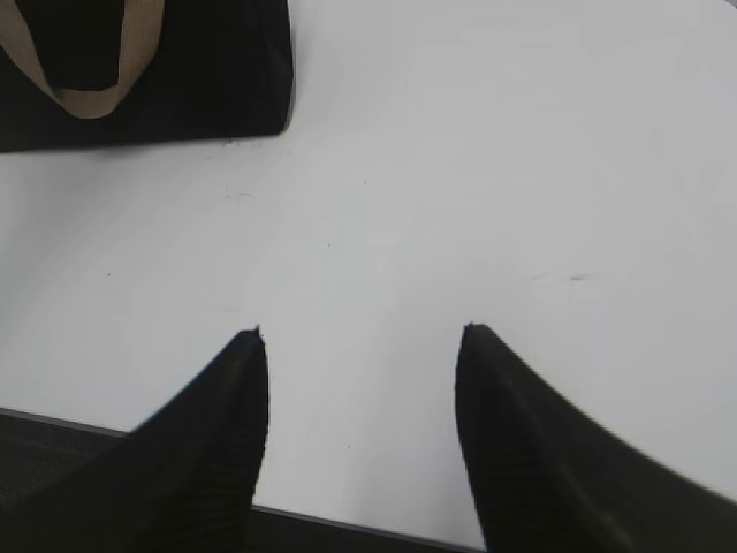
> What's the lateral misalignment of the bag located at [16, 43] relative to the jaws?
left 23.1 cm
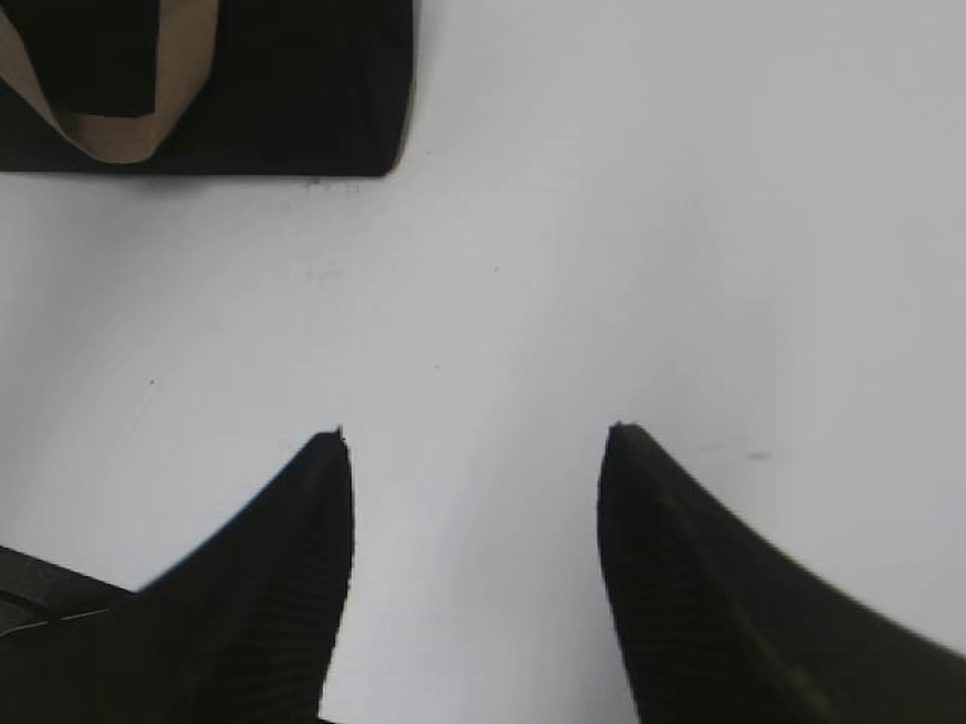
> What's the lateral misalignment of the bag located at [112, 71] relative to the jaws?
left 17.6 cm
